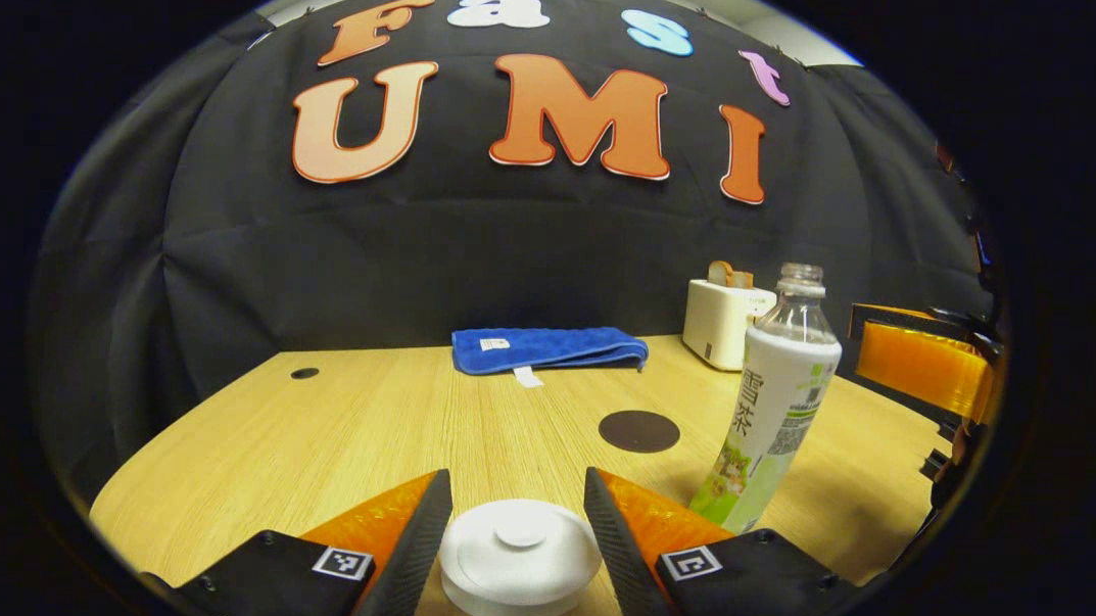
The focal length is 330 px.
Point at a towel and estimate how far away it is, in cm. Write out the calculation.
Position in the image: (550, 347)
Edges: (454, 352), (646, 346)
Apparent span = √((646 - 454)² + (352 - 346)²) = 192 px
True span ≈ 35.0 cm
Distance = focal length × true span / apparent span = 330 × 35.0 / 192 = 60.2 cm
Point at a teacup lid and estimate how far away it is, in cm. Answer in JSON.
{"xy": [519, 557], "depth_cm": 12.2}
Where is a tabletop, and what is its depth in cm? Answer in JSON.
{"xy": [350, 426], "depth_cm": 36.8}
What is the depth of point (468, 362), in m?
0.576
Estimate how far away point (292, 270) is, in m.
0.558
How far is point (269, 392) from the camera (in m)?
0.437
